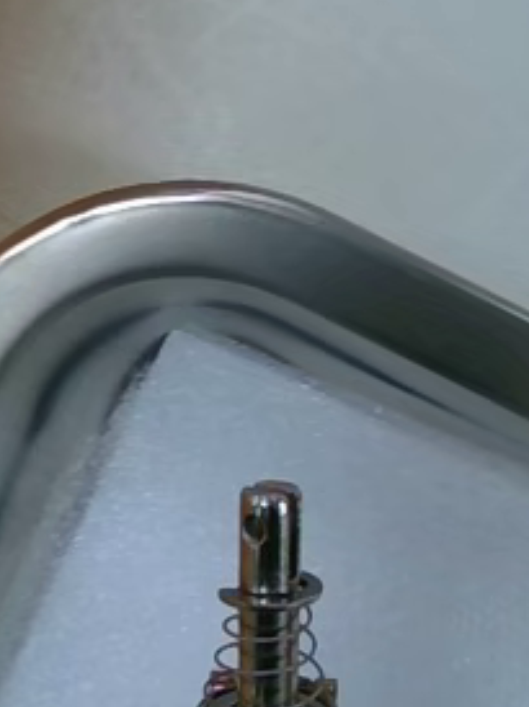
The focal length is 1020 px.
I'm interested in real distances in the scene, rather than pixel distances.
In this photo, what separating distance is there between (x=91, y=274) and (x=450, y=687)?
0.302 feet

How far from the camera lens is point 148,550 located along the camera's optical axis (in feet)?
0.520

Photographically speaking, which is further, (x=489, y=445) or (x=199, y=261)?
(x=489, y=445)

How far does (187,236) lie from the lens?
0.123 meters

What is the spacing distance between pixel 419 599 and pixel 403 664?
0.037 feet

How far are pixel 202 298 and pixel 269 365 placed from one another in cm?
2.5

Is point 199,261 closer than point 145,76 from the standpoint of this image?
Yes

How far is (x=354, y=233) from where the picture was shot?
12.5 centimetres

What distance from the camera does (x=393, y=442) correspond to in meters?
0.158

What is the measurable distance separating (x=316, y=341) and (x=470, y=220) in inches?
1.19

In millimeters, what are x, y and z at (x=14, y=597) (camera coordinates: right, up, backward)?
(-39, -39, -158)

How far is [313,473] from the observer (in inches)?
6.23

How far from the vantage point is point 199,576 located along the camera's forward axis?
0.160 m

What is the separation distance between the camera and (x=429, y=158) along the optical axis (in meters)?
0.153

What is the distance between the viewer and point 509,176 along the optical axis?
0.506 feet

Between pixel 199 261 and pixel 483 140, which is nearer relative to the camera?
pixel 199 261

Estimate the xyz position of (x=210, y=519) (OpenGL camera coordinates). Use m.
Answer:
(-0.008, -0.026, -0.158)

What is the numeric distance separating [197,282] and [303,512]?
4.9 centimetres

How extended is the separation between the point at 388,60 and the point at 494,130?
0.019 m

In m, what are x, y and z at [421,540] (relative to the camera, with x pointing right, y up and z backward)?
(0.025, -0.030, -0.161)

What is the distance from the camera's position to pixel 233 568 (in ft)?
0.524
